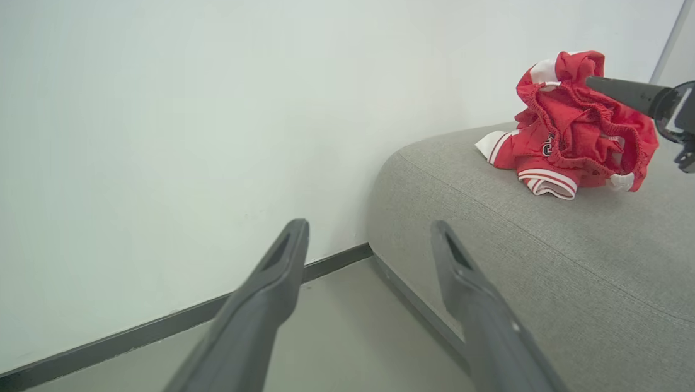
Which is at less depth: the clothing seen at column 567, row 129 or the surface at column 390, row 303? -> The clothing seen at column 567, row 129
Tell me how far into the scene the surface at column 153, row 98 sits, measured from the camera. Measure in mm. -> ~431 mm
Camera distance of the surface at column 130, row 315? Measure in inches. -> ~21.5 in
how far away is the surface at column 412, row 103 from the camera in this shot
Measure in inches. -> ~25.9 in
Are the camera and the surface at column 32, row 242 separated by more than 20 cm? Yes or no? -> Yes
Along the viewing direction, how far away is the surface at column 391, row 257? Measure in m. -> ~0.597 m
